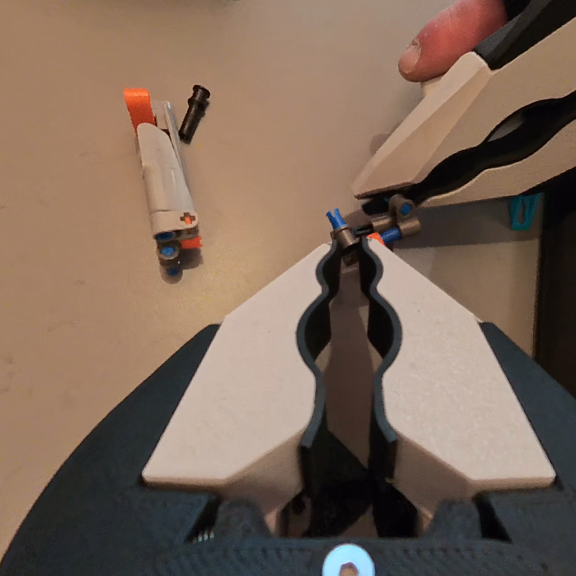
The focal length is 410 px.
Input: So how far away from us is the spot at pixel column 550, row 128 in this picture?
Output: 140 mm
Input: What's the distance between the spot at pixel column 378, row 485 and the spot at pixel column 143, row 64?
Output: 198 mm
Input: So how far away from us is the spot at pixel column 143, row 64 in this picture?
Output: 190 mm
